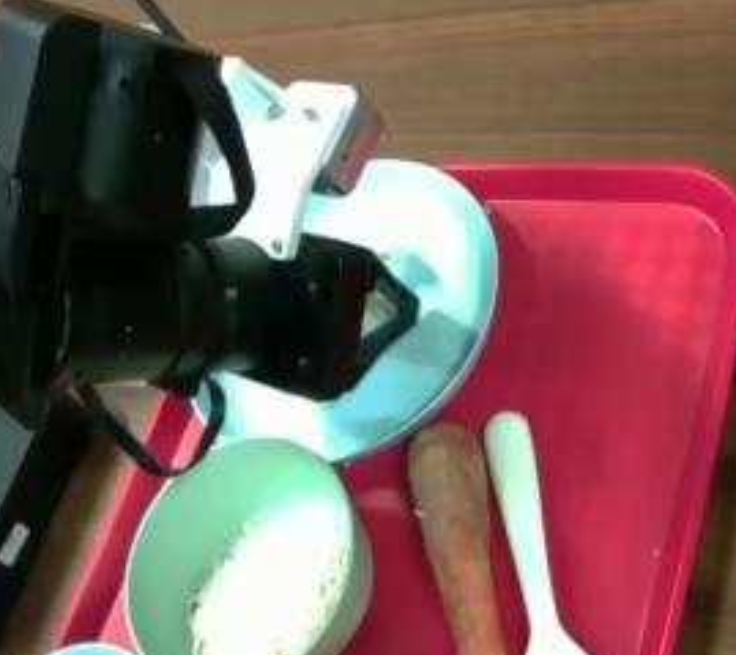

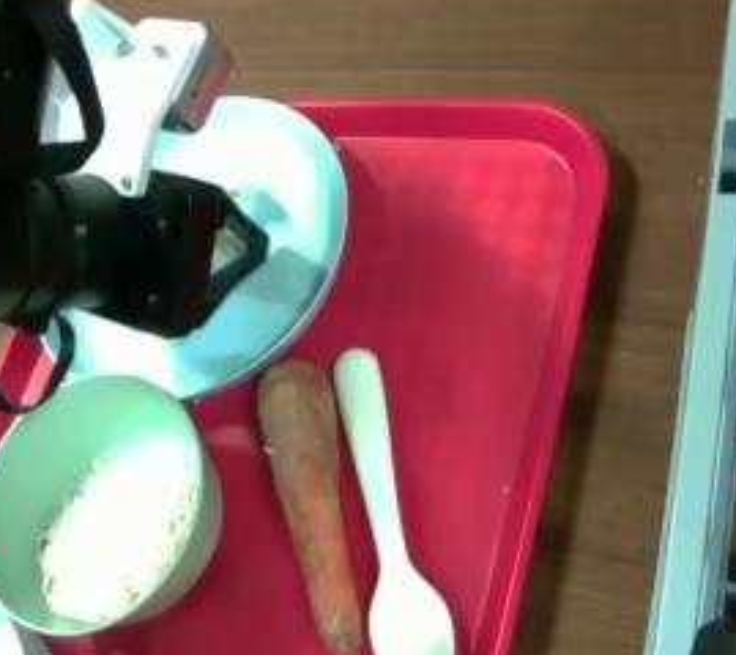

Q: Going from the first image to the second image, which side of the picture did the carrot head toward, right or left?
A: Left.
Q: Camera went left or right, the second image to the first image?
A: Left.
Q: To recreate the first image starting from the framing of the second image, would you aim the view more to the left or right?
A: Left.
